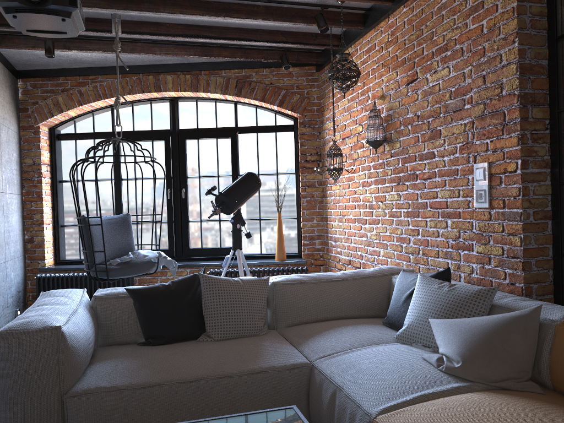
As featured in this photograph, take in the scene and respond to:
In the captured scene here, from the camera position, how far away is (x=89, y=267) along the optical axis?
12.9ft

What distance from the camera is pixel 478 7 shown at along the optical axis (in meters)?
2.81

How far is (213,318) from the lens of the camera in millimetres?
2676

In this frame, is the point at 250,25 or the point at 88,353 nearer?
the point at 88,353

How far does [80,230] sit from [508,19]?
11.0ft

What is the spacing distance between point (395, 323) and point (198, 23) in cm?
305

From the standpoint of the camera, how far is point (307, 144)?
17.6ft

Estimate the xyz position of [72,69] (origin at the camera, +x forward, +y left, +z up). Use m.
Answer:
(5.40, 2.32, 1.61)

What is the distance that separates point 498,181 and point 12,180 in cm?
466

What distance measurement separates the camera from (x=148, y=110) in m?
42.1

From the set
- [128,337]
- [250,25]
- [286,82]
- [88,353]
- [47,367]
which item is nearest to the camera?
[47,367]

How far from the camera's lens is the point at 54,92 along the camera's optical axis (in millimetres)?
5452

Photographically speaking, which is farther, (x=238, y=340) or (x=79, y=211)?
(x=79, y=211)

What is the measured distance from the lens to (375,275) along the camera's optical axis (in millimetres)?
3264

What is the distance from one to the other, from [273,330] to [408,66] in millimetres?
2114

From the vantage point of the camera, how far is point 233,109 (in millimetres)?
43173

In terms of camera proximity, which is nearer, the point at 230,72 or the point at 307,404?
the point at 307,404

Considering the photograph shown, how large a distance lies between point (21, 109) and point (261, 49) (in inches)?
111

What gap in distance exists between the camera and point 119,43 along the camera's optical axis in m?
4.06

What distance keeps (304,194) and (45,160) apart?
298 cm

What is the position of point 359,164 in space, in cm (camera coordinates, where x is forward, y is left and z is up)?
(442, -70, 45)

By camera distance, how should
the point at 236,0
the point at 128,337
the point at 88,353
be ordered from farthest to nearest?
1. the point at 236,0
2. the point at 128,337
3. the point at 88,353

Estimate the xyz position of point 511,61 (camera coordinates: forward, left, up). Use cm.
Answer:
(258, -121, 81)
